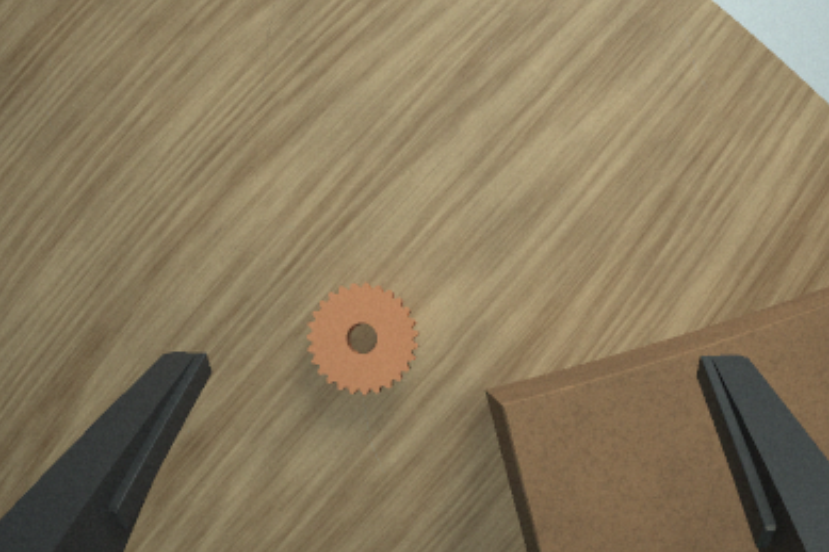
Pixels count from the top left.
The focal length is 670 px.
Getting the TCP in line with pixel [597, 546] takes 4.4 cm to the right and 12.3 cm down.
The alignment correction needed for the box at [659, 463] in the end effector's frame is 6.6 cm to the right and 10.1 cm down.
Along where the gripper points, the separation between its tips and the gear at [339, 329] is 14.9 cm.
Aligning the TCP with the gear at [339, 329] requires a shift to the left.
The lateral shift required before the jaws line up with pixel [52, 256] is 22.0 cm to the left.
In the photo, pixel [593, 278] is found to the right of the gripper.
